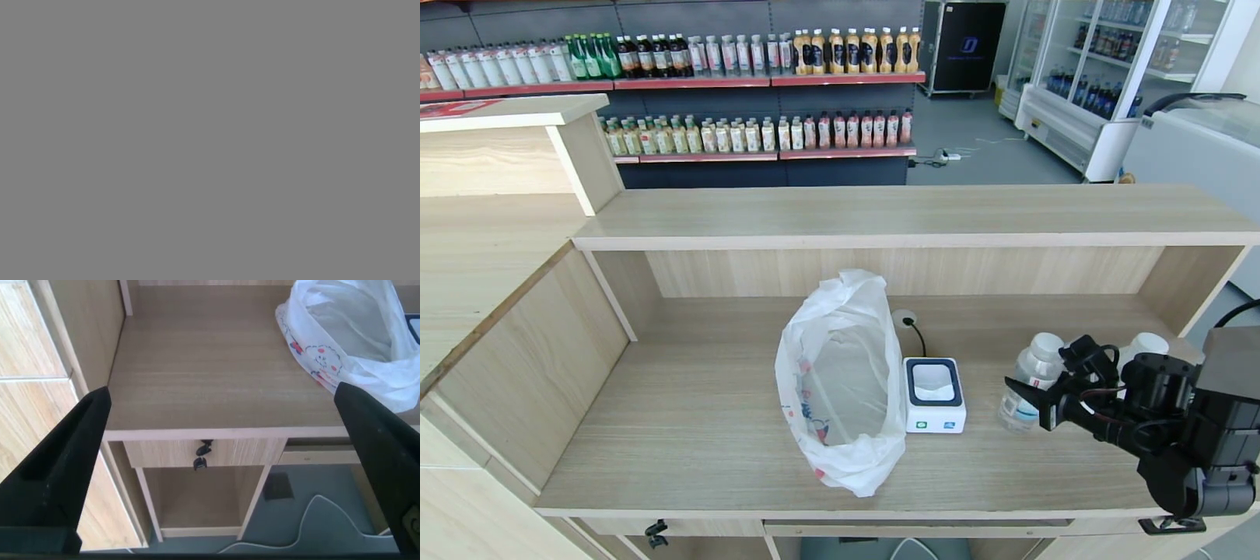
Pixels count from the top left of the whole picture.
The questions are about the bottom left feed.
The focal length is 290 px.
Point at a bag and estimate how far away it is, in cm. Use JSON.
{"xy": [354, 322], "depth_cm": 62.4}
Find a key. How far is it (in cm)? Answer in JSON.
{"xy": [200, 453], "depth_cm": 50.5}
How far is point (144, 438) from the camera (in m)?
0.47
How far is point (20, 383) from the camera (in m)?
0.38
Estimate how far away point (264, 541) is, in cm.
101.8
